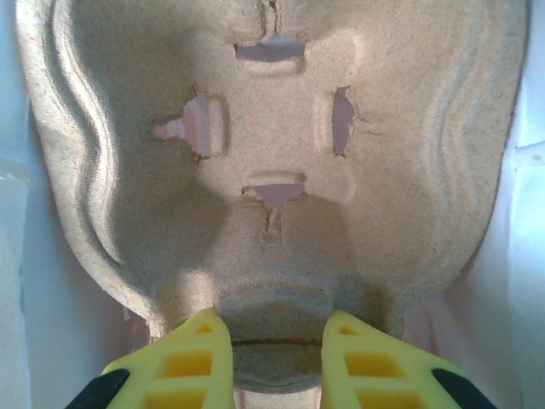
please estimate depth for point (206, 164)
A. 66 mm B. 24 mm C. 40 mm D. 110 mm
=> D. 110 mm
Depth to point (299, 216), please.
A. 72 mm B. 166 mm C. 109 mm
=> C. 109 mm
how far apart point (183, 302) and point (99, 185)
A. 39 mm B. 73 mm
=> A. 39 mm
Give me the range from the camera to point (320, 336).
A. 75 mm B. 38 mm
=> A. 75 mm
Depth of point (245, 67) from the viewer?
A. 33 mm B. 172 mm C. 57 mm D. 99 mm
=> D. 99 mm
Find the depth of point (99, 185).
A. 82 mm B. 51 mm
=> A. 82 mm
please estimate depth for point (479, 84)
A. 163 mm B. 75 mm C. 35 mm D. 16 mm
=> B. 75 mm
